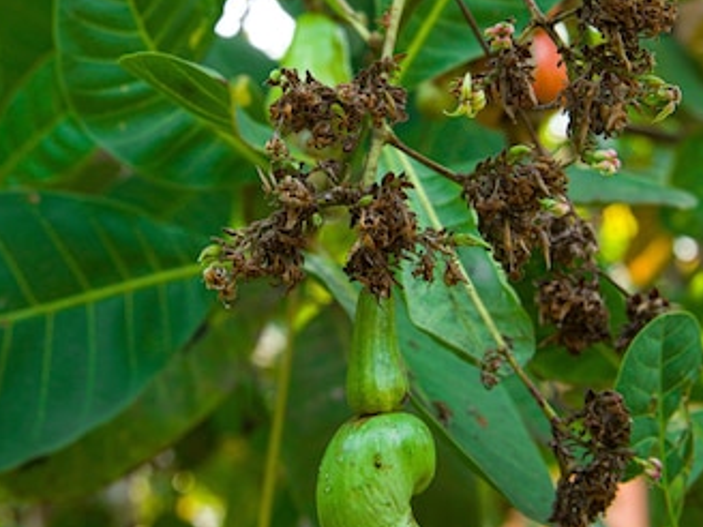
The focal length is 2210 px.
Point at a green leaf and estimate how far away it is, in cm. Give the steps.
Position in the image: (464, 345)
Endpoints: (412, 161), (524, 513)
Apparent size = sqrt((524 - 412)**2 + (513 - 161)**2) = 369 px
Actual size ~ 8.4 cm
Depth = focal length * actual size / apparent size = 2210 * 8.4 / 369 = 50.3 cm
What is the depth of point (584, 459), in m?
0.468
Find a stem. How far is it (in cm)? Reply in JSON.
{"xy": [271, 485], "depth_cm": 62.0}
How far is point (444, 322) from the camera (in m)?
0.472
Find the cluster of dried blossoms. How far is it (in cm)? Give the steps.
Position in the image: (328, 193)
Endpoints: (294, 285), (374, 63)
Apparent size = sqrt((374 - 294)**2 + (285 - 63)**2) = 236 px
Actual size ~ 4.7 cm
Depth = focal length * actual size / apparent size = 2210 * 4.7 / 236 = 44.0 cm
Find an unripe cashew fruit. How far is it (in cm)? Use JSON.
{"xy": [376, 491], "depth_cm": 43.0}
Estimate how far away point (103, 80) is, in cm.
56.9
